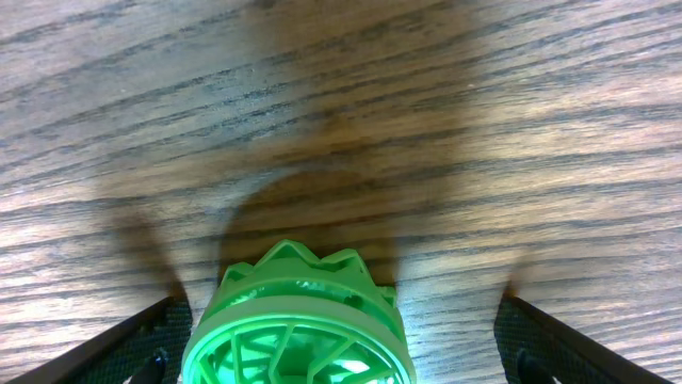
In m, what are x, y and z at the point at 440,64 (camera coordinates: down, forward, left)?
(-0.025, 0.068, -0.020)

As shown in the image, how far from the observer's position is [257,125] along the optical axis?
0.073m

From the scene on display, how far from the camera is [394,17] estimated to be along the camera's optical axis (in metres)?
0.064

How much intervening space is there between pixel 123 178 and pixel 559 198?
10.1cm

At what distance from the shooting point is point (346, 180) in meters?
0.079

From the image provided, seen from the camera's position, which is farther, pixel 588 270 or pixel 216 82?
pixel 588 270

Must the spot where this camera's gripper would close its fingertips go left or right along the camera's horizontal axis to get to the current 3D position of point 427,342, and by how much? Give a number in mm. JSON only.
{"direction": "right", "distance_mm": 27}

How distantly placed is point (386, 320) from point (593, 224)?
0.056m

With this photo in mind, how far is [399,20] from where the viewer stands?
65mm

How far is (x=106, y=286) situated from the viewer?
0.092 m

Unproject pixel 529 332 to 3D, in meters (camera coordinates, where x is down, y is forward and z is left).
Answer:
(0.033, 0.079, -0.044)

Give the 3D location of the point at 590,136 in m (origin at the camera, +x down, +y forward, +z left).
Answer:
(-0.012, 0.074, -0.055)

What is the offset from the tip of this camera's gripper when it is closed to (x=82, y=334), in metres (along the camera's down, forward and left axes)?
(0.007, 0.005, 0.074)

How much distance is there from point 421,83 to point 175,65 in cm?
4.9

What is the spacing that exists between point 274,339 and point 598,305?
0.089 m

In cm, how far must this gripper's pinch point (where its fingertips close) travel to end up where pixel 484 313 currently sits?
4.1

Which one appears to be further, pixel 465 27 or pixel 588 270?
pixel 588 270

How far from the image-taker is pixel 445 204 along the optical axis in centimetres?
8.1

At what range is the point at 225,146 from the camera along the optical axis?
0.246ft

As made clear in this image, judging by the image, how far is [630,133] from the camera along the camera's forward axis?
7.4 cm

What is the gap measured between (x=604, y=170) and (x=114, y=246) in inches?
4.67

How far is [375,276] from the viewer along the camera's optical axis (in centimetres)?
9.0

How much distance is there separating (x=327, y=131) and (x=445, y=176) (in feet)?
0.094
